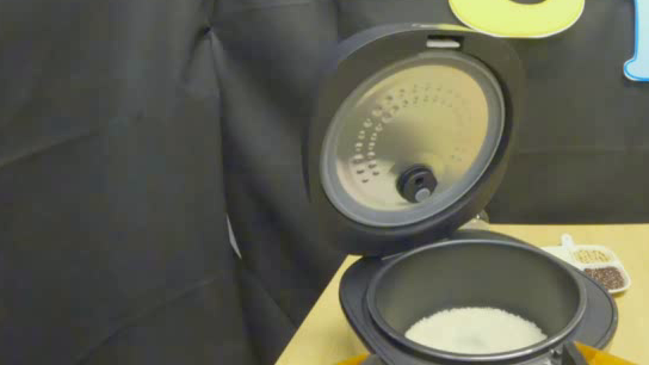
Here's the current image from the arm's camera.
the surface at (158, 280)/the surface at (455, 174) farther from lens: the surface at (158, 280)
the surface at (526, 121)-the surface at (192, 171) closer to camera: the surface at (526, 121)
real distance the surface at (192, 171) to the surface at (271, 309): 0.47 metres
the surface at (334, 148) to the surface at (158, 280) straight line: 0.59 metres
the surface at (271, 309) z distance from camera: 1.01 metres
the surface at (334, 148) distance from viewpoint: 0.35 metres
depth of the surface at (190, 323): 0.76 metres
the surface at (455, 174) → the surface at (526, 121) length: 0.40 metres
